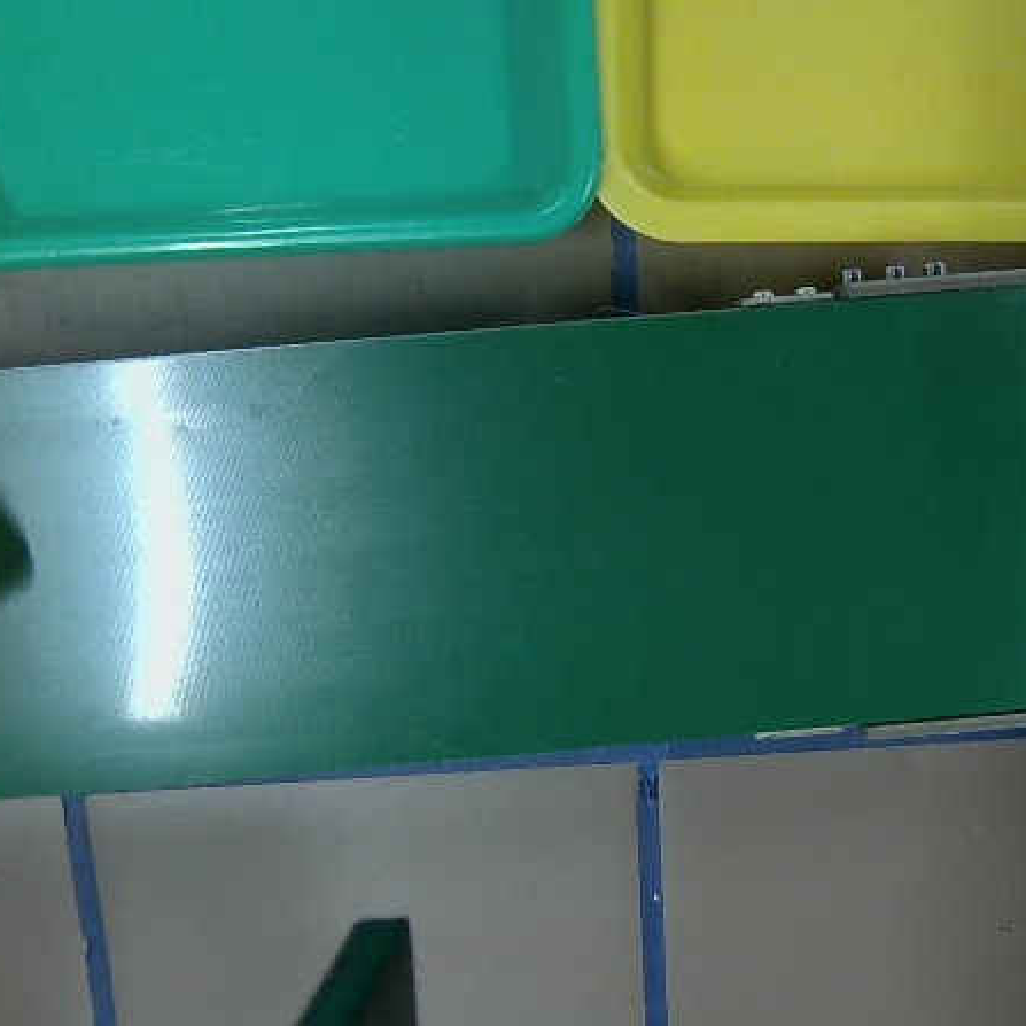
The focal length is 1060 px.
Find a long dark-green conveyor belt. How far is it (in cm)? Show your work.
Location: (308, 561)
Edge pixels: (470, 334), (507, 754)
Size in pixels = √((507 - 470)² + (754 - 334)²) = 422 px
Real size ≈ 14.9 cm
Depth = focal length × real size / size in pixels = 1060 × 14.9 / 422 = 37.4 cm
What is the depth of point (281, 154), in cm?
40.3
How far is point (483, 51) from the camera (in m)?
0.397
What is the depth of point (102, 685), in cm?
37.4
